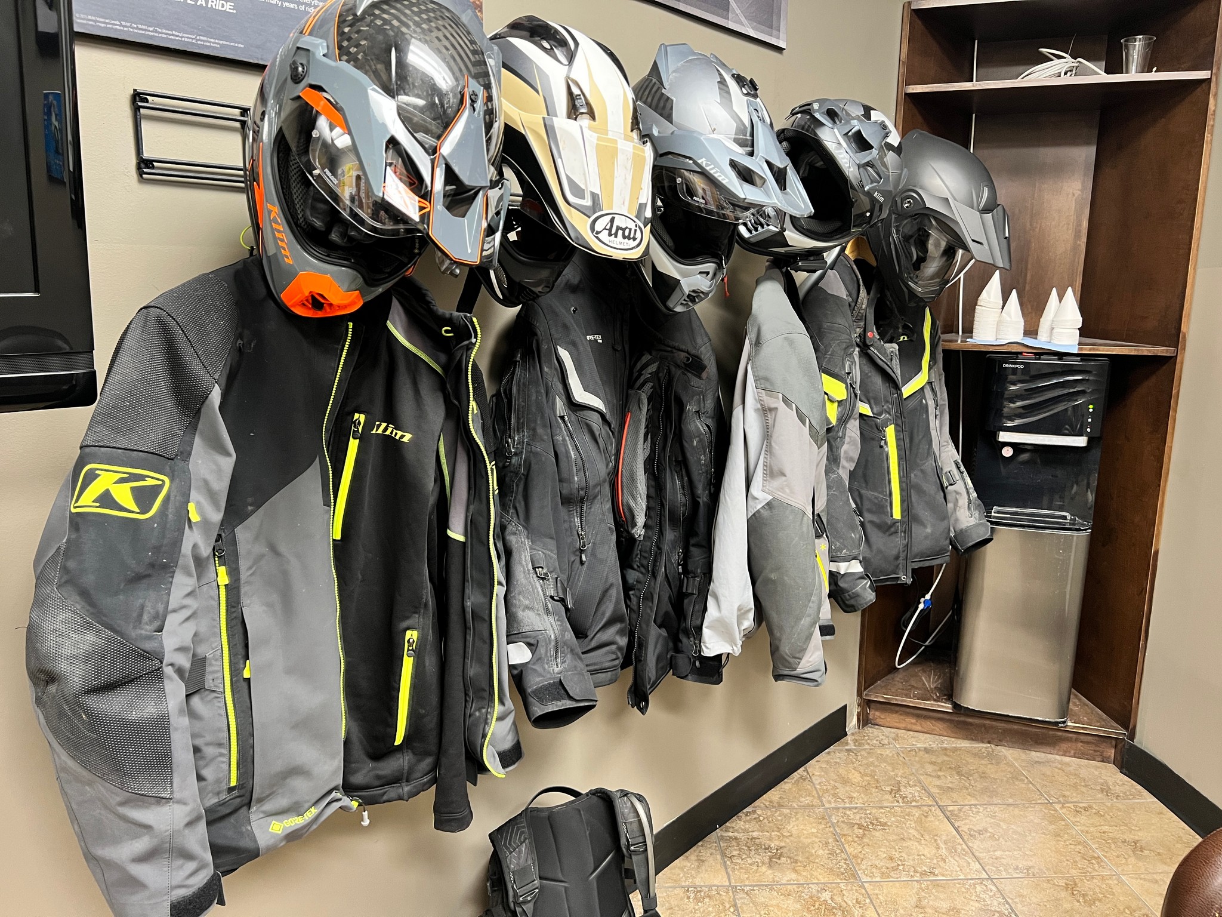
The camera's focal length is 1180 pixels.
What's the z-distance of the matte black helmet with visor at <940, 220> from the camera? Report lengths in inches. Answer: ~86.3 inches
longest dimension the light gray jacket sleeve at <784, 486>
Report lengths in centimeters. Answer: ~67.8 centimeters
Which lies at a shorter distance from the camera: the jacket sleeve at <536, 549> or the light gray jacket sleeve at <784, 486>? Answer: The jacket sleeve
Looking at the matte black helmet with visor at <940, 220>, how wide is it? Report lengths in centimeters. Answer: ~22.8 centimeters
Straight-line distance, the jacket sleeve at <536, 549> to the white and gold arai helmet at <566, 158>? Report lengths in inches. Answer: ~21.2 inches
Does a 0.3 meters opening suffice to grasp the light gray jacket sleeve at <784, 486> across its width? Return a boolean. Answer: True
